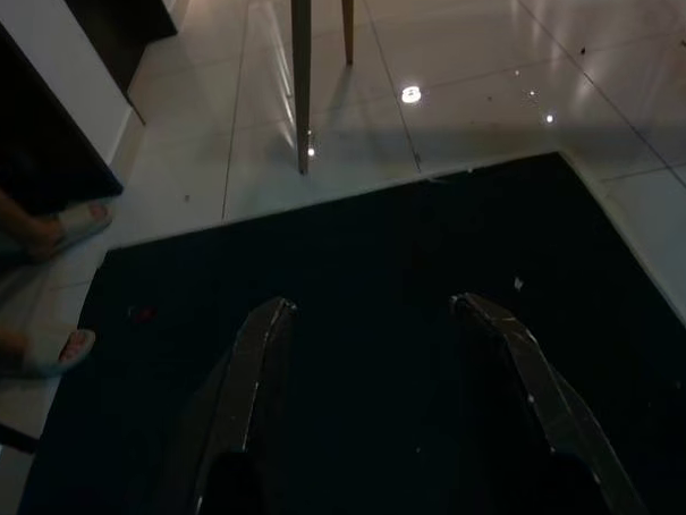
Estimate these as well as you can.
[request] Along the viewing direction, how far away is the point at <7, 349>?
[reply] It's about 1083mm away.
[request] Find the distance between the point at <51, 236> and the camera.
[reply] It's roughly 1257mm from the lens.
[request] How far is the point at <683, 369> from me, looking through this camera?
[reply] The depth is 821mm.
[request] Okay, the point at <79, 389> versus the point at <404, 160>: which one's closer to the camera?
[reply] The point at <79, 389>.
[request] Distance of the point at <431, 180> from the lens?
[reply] It's 1199mm away.
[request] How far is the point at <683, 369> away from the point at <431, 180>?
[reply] 659mm or so.
